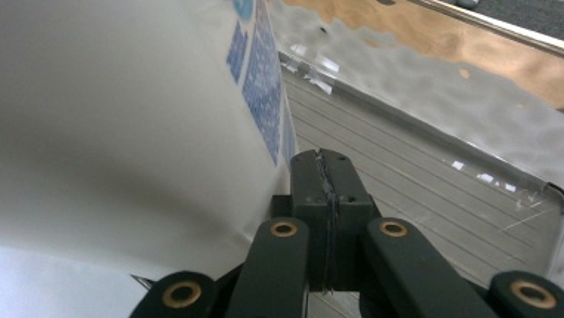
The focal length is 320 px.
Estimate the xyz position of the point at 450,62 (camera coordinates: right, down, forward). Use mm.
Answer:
(83, -47, 155)

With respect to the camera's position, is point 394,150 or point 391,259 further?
point 394,150

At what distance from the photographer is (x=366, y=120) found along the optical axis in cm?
19.8

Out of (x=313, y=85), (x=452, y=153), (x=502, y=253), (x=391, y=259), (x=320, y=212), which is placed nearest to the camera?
(x=391, y=259)

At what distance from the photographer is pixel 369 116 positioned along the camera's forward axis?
7.84 inches

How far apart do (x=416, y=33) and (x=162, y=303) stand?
156 mm

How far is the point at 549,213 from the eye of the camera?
0.546 ft

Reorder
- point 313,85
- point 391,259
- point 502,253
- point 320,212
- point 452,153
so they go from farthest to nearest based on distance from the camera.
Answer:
1. point 313,85
2. point 452,153
3. point 502,253
4. point 320,212
5. point 391,259

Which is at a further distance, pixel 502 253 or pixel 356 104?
pixel 356 104

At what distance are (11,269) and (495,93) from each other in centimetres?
26.5

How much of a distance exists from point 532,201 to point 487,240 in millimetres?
35

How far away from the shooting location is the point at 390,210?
173 millimetres

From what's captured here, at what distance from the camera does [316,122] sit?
0.200m

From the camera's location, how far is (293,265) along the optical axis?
0.200ft

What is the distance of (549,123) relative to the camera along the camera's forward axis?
0.147 m

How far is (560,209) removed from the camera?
0.546ft

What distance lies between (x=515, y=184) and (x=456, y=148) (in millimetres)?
36

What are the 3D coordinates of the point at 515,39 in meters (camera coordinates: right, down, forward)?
(0.097, -0.050, 0.130)

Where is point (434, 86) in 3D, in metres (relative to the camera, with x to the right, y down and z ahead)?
(0.082, -0.039, 0.171)

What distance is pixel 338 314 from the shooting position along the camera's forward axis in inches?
6.01

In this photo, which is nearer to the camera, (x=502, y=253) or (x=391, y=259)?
(x=391, y=259)

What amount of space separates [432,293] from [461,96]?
144 millimetres

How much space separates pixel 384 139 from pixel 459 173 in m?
0.046
